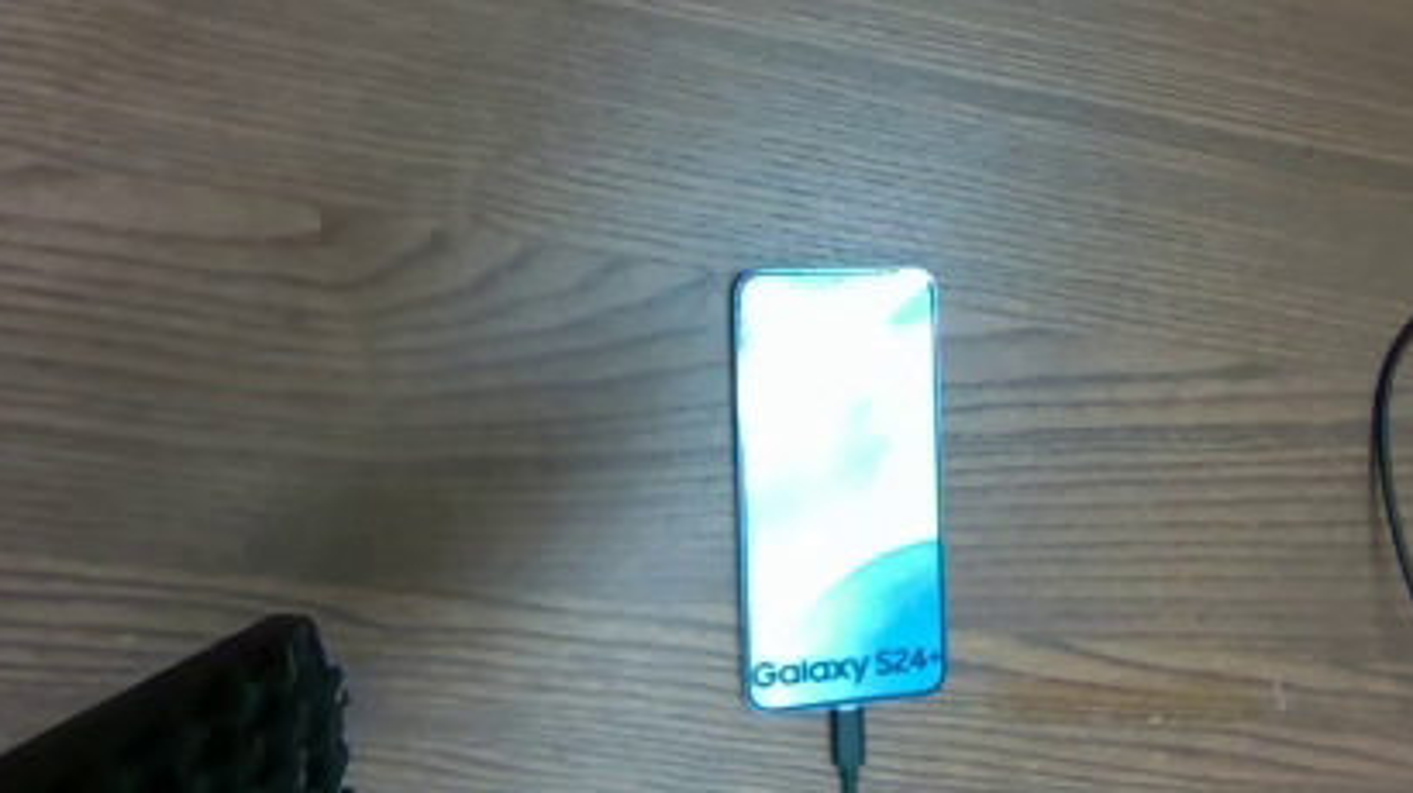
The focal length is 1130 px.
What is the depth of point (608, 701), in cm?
39.0
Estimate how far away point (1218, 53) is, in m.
0.470
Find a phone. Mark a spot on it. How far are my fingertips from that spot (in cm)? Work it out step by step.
Where the fingertips would meet: at (863, 681), depth ≈ 9.5 cm
Phone: at (839, 329), depth ≈ 41.1 cm
Forward = object depth - fingertip depth = 41.1 - 9.5 = 31.6 cm
Right of the fingertips ≈ -1.2 cm
Down from the fingertips ≈ -1.8 cm
Straight-line distance = √(forward² + right² + down²) = √(31.6² + (-1.2)² + (-1.8)²) = 31.7 cm
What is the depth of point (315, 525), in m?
0.368
